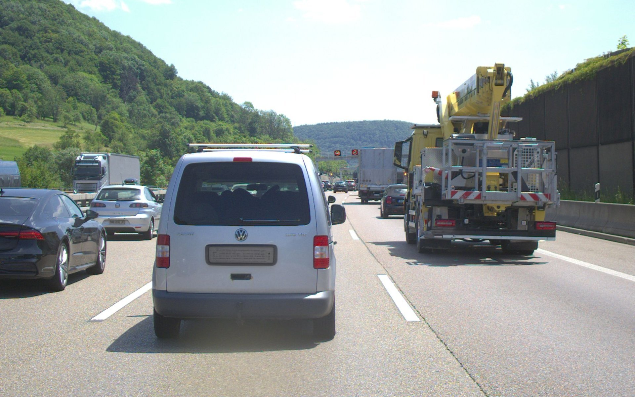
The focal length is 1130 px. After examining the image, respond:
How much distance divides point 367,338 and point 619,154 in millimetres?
30352

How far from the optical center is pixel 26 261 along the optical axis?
14292mm

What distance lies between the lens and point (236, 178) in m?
12.0

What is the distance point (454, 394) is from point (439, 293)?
718cm

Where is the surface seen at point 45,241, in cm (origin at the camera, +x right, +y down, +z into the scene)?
(-348, 60, 1463)

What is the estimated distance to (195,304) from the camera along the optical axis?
32.2ft

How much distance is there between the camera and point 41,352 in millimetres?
10012

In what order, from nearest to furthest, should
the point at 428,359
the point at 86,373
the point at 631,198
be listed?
the point at 86,373 → the point at 428,359 → the point at 631,198

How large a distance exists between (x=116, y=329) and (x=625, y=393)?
5569 mm

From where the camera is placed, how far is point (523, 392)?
8.21m

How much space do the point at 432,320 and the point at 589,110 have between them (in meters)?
33.0

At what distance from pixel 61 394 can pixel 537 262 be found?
14259 mm

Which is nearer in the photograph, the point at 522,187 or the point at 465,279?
the point at 465,279

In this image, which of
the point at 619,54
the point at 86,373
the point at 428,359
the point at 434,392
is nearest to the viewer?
the point at 434,392

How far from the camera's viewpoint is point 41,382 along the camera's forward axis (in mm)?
8508

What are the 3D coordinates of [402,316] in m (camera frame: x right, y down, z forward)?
(0.99, 1.38, 12.91)

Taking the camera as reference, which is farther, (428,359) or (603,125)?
(603,125)

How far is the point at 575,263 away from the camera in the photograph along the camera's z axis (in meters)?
21.2

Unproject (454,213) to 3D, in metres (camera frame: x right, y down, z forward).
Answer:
(2.81, 0.37, 22.87)

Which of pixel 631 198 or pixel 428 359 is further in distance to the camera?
pixel 631 198

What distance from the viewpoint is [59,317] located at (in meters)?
12.6

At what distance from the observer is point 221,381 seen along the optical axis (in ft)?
28.2

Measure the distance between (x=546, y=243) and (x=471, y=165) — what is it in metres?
2.24
